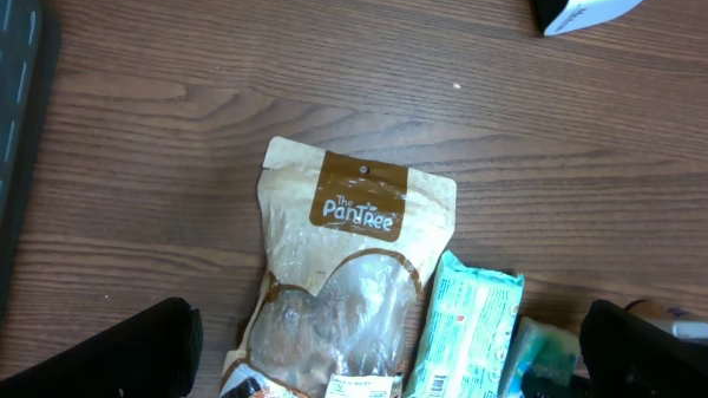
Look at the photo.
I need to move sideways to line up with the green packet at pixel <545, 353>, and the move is 13.8 cm right.
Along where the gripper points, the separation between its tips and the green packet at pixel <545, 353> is 15.0 cm.
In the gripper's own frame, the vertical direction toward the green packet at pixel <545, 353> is down.
